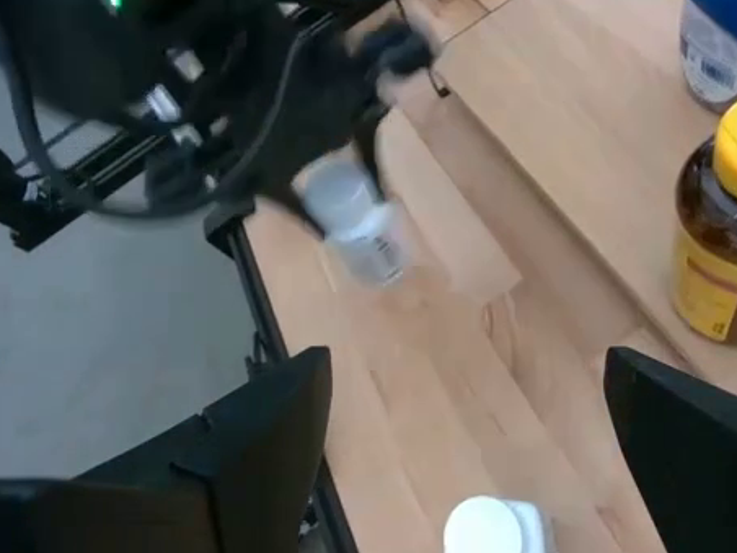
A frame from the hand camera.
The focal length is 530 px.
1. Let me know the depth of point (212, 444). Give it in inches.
2.7
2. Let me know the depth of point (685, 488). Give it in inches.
3.0
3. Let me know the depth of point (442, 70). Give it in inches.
18.3
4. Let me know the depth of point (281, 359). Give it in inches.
17.9
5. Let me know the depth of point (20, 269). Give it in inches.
93.9
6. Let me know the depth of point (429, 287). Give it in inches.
16.6
